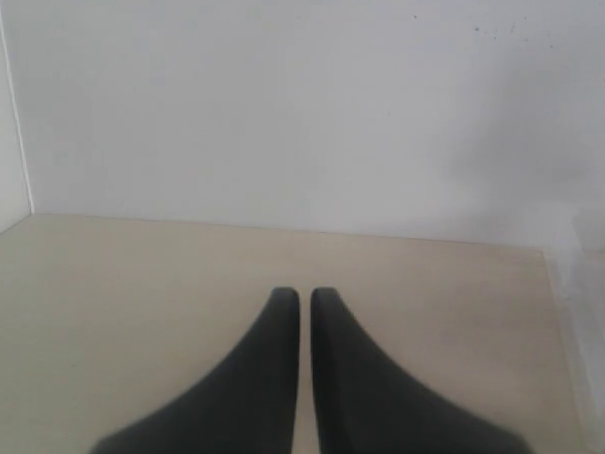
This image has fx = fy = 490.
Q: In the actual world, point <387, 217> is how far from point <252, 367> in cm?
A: They're about 57.4 centimetres apart.
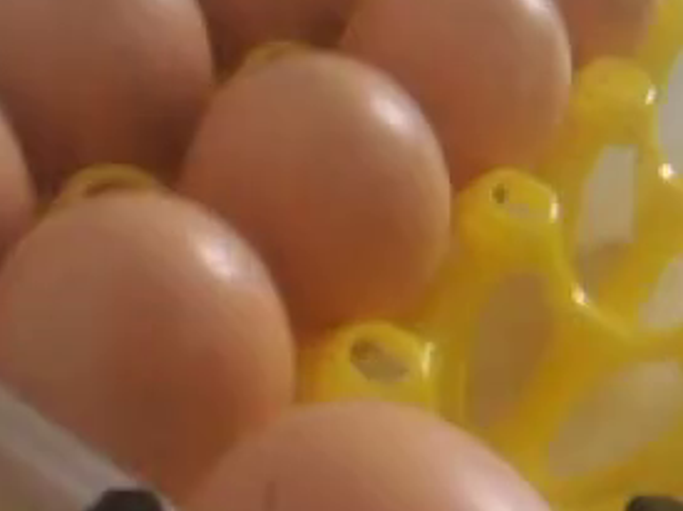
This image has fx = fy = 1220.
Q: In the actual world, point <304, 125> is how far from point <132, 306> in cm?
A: They're about 4.5 centimetres apart.
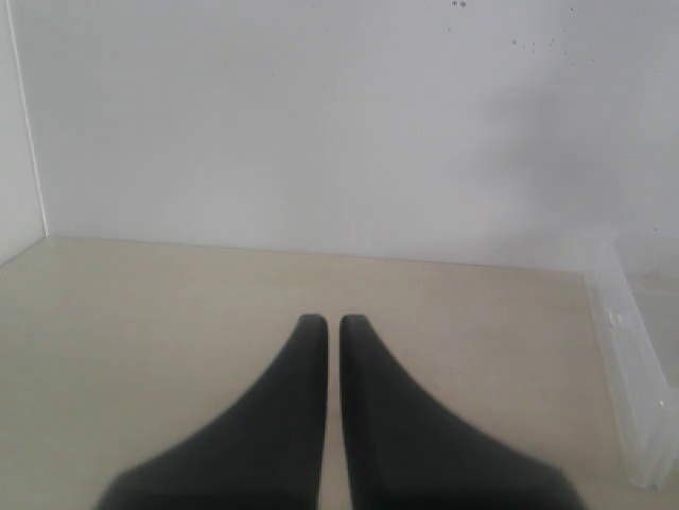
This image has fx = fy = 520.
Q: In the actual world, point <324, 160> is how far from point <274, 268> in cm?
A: They're about 14.1 centimetres apart.
